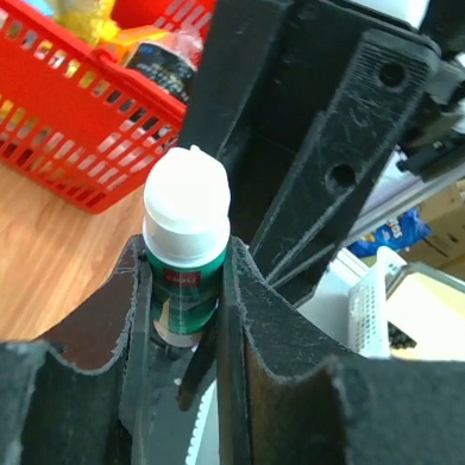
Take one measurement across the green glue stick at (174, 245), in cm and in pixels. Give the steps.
True size ≈ 1.7 cm
Opposite edges: (146, 245), (226, 247)
Size in pixels = √((226 − 146)² + (247 − 245)²) = 80 px
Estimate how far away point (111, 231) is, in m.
0.689
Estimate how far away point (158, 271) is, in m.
0.114
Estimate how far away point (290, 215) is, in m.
0.154
